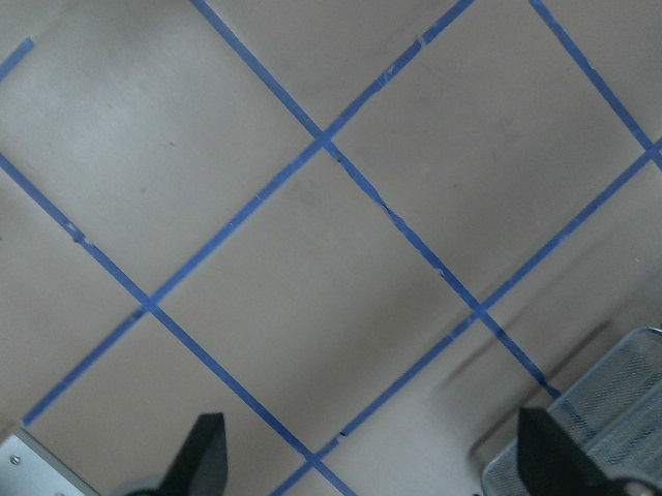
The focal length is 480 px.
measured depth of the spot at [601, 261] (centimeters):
49.9
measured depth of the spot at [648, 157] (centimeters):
48.6
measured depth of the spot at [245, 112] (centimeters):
45.9
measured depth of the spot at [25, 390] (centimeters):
48.7
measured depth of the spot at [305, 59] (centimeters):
45.5
